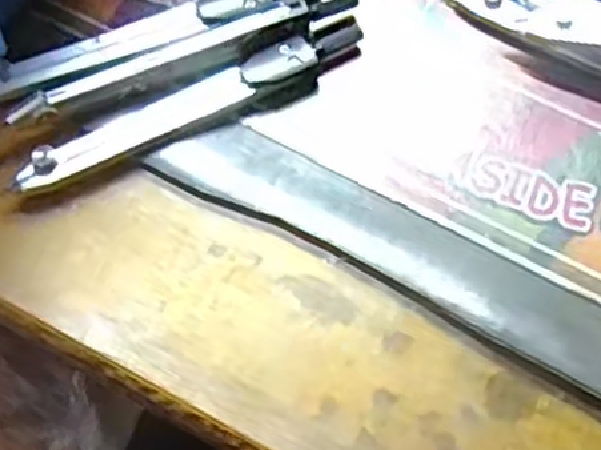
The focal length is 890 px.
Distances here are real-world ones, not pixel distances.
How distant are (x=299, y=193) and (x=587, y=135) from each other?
9.0cm

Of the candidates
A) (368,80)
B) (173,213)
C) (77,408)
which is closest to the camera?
(173,213)

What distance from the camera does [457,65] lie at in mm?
285

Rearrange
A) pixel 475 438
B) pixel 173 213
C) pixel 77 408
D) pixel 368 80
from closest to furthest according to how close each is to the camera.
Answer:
pixel 475 438 < pixel 173 213 < pixel 368 80 < pixel 77 408

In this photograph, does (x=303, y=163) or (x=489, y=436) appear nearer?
(x=489, y=436)

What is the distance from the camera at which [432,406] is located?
0.761 ft

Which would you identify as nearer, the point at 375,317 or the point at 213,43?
the point at 375,317

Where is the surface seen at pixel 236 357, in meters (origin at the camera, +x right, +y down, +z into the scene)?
(-0.017, 0.035, 0.236)

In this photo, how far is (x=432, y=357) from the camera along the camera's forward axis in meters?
0.238

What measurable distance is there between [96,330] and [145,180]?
0.048m

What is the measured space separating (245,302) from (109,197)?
52mm

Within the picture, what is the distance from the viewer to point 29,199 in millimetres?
253

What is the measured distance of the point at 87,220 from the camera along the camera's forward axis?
255 mm

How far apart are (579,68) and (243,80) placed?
0.104m

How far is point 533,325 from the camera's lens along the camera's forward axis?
238 millimetres

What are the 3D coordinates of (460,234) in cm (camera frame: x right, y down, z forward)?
(4.5, 0.3, 25.1)

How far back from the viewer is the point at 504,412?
0.231m

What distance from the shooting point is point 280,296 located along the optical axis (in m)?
0.245

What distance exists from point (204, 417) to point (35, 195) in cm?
8.1

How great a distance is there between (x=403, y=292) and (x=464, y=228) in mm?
27

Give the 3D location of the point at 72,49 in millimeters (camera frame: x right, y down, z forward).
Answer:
(-70, -54, 273)

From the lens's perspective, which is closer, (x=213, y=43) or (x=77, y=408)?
(x=213, y=43)

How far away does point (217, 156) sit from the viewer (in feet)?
0.863
